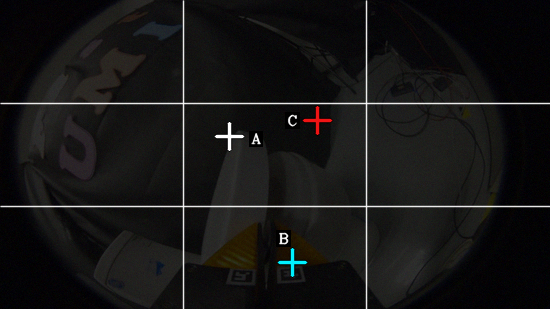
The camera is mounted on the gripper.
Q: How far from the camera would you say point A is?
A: 64.0cm
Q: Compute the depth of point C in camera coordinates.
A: 82.2cm
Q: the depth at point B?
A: 7.8cm
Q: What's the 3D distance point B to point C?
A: 82.1cm
